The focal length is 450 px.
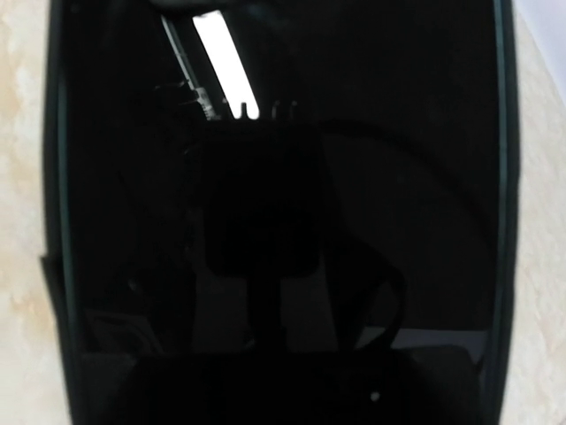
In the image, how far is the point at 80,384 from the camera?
15.0cm

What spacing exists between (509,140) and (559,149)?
98mm

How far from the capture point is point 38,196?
0.16 meters

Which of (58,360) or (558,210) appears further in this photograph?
(558,210)

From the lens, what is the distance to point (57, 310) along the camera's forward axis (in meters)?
0.15

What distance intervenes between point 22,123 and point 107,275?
0.07 m

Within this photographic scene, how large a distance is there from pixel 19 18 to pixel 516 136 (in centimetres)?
36.9

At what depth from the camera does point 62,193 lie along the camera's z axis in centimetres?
16.6

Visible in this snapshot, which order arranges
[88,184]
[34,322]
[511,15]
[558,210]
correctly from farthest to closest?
[511,15], [558,210], [88,184], [34,322]

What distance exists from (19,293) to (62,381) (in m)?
0.04

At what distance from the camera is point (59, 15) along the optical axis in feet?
0.60

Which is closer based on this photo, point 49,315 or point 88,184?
point 49,315

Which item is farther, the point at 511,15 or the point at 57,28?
the point at 511,15

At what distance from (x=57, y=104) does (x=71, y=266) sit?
0.07 metres

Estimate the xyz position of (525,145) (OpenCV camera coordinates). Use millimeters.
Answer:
(215, -59, 362)

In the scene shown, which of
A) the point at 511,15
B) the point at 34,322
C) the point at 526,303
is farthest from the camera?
the point at 511,15

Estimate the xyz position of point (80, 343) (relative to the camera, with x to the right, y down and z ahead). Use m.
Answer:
(-0.073, 0.048, 0.154)

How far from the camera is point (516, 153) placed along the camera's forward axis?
349 mm

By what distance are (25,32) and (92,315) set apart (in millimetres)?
125

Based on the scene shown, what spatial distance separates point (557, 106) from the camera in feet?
1.41

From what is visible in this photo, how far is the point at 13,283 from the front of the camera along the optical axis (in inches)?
5.81

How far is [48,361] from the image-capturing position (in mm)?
146

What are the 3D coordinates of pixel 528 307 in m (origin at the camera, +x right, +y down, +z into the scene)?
(0.181, 0.069, 0.298)
